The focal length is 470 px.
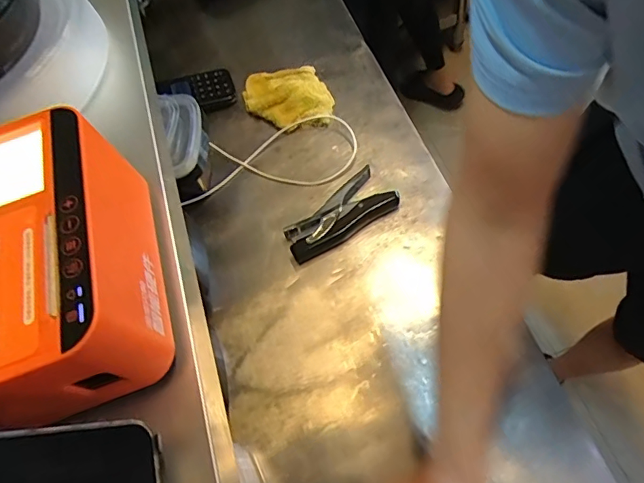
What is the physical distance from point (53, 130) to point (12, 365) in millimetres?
151

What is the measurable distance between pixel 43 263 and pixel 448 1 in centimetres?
142.7

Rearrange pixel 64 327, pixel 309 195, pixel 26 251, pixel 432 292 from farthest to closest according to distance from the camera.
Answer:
1. pixel 309 195
2. pixel 432 292
3. pixel 26 251
4. pixel 64 327

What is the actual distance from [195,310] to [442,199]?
0.365m

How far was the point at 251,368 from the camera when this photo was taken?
0.591 meters

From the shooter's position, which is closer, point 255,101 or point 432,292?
point 432,292

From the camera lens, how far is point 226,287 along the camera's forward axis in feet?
2.101

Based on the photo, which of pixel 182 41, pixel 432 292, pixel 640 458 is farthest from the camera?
pixel 640 458

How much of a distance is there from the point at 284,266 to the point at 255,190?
0.132 m

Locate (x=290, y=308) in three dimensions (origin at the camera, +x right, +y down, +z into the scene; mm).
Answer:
(-40, 87, 617)

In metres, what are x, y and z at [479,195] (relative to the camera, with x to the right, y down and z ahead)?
(0.121, -0.035, 0.354)

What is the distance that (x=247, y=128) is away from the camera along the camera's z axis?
738 millimetres

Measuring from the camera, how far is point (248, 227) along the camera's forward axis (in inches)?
26.69

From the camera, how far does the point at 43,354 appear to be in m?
0.236

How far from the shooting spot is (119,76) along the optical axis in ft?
1.521

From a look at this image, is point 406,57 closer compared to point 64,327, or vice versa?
point 64,327

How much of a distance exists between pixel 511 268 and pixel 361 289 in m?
0.258

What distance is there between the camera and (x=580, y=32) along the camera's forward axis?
22.9 cm

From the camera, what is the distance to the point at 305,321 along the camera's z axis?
0.604 metres

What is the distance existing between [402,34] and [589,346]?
90.6 centimetres

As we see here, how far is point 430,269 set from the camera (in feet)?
2.008

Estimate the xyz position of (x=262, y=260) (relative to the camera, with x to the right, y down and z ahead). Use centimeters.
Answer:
(-8.1, 2.6, 65.4)

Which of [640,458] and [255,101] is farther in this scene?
[640,458]
